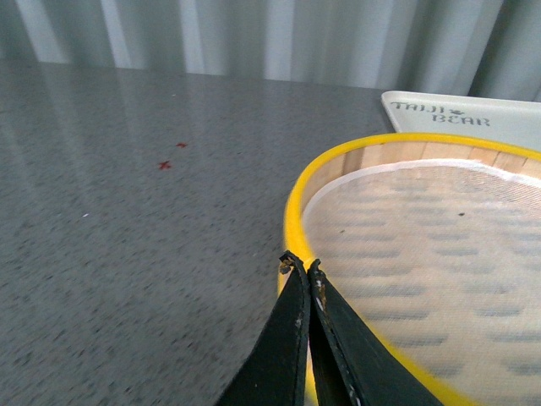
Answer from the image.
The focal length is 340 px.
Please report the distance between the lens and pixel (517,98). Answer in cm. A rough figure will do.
Around 57cm.

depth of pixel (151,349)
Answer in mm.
I'd estimate 172mm.

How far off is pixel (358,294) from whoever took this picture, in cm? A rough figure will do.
Estimated at 18cm.

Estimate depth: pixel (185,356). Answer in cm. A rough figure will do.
About 17cm from the camera.

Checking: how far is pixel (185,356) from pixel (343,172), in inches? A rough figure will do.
Roughly 6in.

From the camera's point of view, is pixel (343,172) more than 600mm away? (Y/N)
N

